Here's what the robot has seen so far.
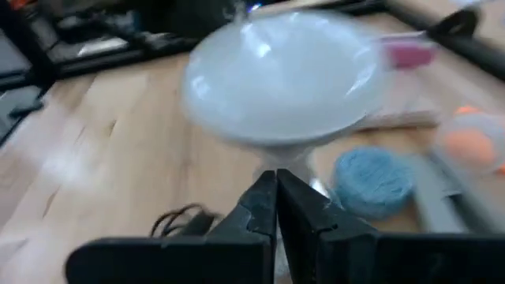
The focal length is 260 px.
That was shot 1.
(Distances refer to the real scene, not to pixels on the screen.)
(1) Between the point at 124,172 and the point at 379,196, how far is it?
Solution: My estimate is 0.28 m.
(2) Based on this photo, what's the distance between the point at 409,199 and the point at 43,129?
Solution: Straight line: 0.51 m.
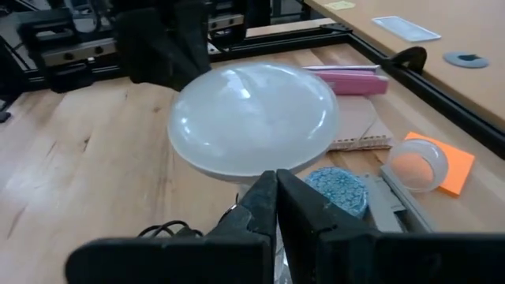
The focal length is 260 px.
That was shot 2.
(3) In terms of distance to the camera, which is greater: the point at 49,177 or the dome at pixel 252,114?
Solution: The point at 49,177 is the farther one.
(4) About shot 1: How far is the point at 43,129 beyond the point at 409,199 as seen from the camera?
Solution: Looks like 0.19 m.
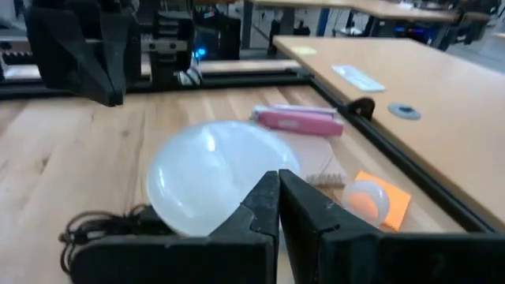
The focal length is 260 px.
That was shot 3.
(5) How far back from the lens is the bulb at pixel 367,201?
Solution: Looks like 0.30 m.
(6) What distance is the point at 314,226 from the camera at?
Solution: Its depth is about 0.06 m.
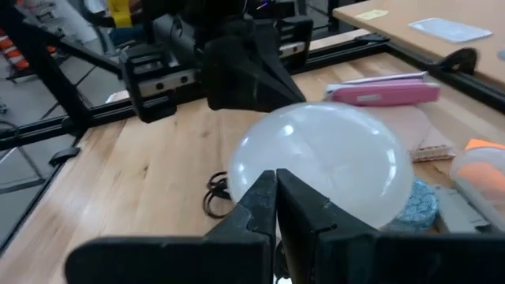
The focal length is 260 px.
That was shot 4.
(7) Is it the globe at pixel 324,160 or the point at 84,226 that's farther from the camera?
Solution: That's the point at 84,226.
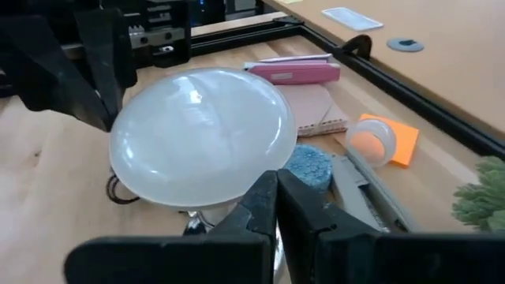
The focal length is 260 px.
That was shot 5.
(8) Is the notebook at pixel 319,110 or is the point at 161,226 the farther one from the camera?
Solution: Farther: the notebook at pixel 319,110
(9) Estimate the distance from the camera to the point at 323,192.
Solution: Roughly 0.26 m from the viewpoint.
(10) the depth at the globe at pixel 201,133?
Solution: Maybe 0.14 m.
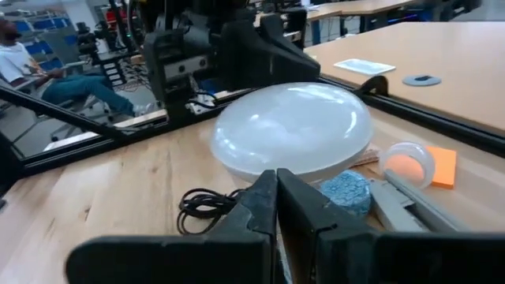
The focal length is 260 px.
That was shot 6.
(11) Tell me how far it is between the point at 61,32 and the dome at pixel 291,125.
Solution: I'd say 4.00 m.
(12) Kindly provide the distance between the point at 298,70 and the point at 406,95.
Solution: Around 0.44 m, point to point.
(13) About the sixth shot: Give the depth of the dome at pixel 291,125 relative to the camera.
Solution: 0.15 m or so.
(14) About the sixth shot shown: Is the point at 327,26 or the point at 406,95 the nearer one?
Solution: The point at 406,95, by the look of it.
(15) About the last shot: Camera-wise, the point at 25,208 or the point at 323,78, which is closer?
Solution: The point at 25,208.
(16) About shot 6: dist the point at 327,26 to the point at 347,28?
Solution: I'd say 0.29 m.
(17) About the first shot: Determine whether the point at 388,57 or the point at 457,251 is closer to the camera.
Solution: That would be the point at 457,251.
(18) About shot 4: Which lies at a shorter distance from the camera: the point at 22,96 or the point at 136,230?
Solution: The point at 136,230.
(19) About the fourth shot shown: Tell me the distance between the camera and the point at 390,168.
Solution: The camera is 0.14 m from the point at 390,168.
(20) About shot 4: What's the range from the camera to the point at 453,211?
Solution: 0.23 m or so.
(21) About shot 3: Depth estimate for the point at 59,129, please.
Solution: 0.43 m or so.
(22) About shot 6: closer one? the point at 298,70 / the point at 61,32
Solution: Closer: the point at 298,70
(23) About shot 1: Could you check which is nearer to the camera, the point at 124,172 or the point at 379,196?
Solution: That's the point at 379,196.
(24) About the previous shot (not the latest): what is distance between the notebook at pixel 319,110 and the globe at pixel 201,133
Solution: About 0.27 m.
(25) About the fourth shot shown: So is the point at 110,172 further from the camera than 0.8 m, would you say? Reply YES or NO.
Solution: NO
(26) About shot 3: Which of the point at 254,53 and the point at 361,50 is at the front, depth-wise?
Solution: The point at 361,50 is in front.
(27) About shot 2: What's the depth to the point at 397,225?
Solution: The point at 397,225 sits about 0.22 m away.
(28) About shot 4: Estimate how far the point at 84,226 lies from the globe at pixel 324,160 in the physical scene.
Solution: That's roughly 0.35 m.
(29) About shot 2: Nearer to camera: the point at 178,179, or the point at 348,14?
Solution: The point at 178,179 is in front.
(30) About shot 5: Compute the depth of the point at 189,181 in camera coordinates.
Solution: Estimated at 0.12 m.
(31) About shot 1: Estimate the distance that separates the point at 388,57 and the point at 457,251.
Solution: My estimate is 0.39 m.
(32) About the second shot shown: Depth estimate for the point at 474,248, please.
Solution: It's about 0.03 m away.
